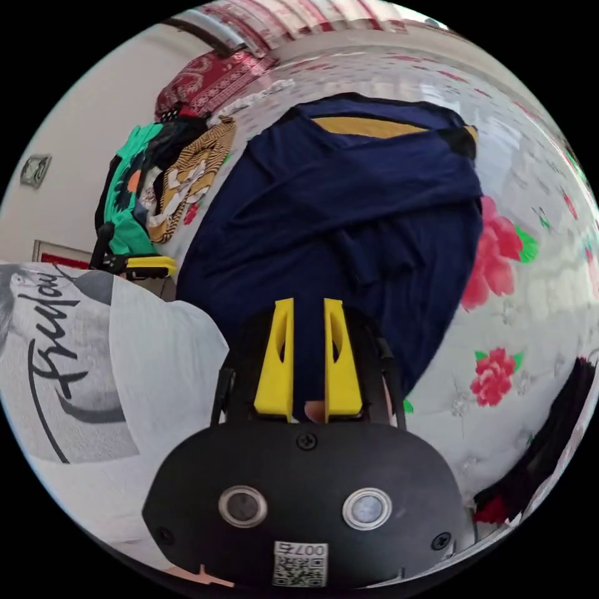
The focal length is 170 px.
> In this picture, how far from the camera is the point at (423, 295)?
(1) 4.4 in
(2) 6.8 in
(2)
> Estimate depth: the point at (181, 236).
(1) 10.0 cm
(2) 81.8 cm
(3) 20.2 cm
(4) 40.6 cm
(4)
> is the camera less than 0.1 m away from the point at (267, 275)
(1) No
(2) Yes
(1)
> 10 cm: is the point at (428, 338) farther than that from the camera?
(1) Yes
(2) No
(1)
